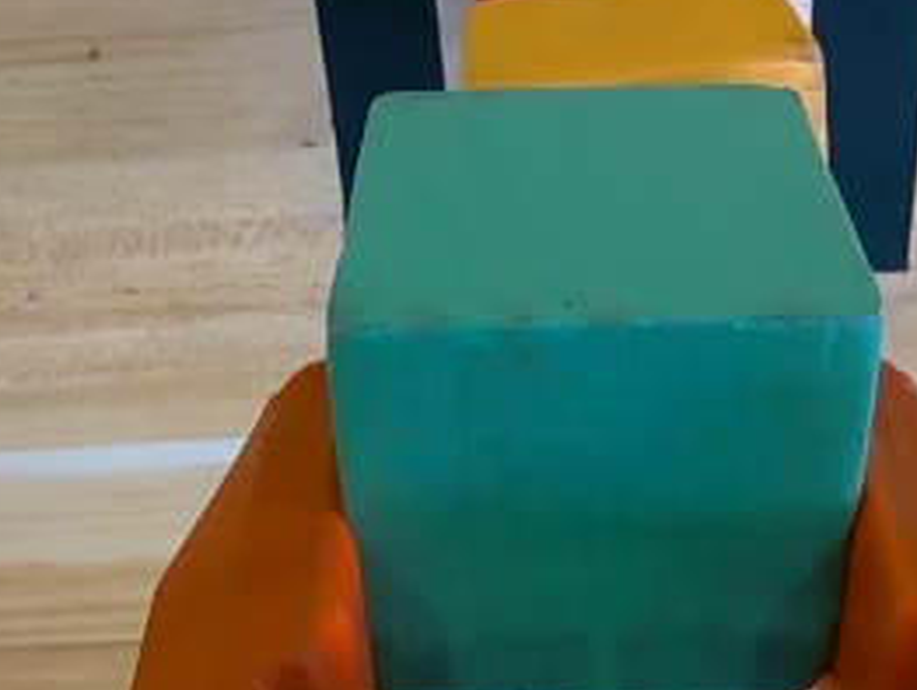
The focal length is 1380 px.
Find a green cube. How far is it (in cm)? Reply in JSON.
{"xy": [603, 387], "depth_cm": 10.1}
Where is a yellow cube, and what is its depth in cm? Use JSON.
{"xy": [642, 26], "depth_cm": 16.6}
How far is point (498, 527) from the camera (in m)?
0.108
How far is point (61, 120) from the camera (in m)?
0.237
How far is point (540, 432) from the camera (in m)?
0.103
